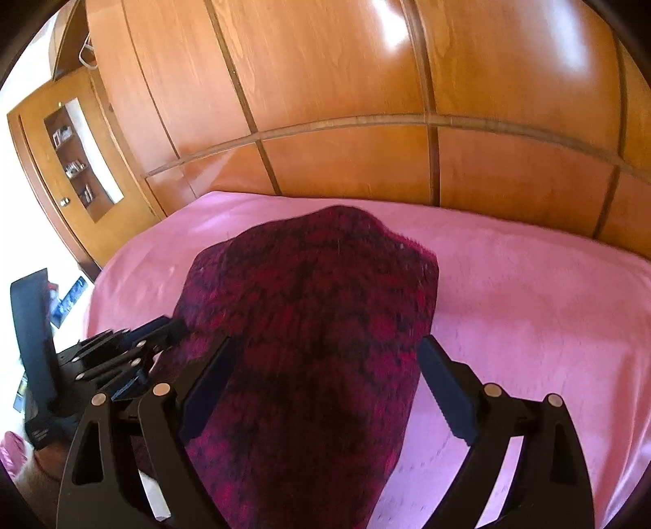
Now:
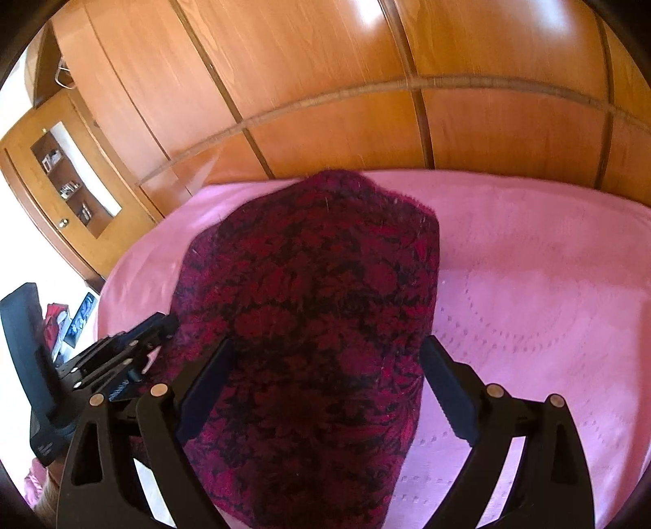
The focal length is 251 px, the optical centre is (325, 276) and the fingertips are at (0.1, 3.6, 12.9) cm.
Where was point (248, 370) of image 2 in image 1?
[253, 400]
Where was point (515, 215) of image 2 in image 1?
[513, 262]
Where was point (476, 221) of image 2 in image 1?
[474, 266]
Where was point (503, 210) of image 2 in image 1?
[501, 257]
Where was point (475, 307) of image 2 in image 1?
[463, 350]
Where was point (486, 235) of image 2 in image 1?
[482, 282]
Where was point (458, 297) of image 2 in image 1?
[448, 340]
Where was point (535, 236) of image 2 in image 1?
[528, 286]
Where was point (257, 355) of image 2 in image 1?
[262, 388]
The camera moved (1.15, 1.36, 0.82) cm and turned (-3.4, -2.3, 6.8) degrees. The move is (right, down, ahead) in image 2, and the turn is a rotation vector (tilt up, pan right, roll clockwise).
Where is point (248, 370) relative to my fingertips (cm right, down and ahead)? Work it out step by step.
Match in image 1: (253, 400)
Lens distortion: large, but it has little effect on this depth
Corrected for the turn = (253, 400) rotated by (3.4, 2.3, -6.8) degrees = (279, 388)
Parallax in x = 279 - 248 = 31 px
Pixels from centre = 279 - 325 = -46 px
Depth = (focal length × move right - pixels from centre × move ahead) / parallax = (251 × 1.15 - (-46) × 0.82) / 31 = (288.65 - (-37.72)) / 31 = 326.37 / 31 = 10.5 cm
Right of the camera ≈ -3.5 cm
Down from the camera ≈ 4.3 cm
Offset = (right, down, depth) - fingertips = (-3.5, 4.3, 10.5) - (0.1, 3.6, 12.9) = (-3.6, 0.7, -2.4) cm
Between the fingers? maybe
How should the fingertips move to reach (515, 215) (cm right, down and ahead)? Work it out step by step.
Match in image 1: (513, 262)
Lens distortion: too large to triangulate
Estimated depth ≈ 20.8 cm
Right of the camera ≈ 20.7 cm
Down from the camera ≈ -6.6 cm
Offset = (right, down, depth) - fingertips = (20.7, -6.6, 20.8) - (0.1, 3.6, 12.9) = (20.6, -10.2, 7.9) cm
Between the fingers? no
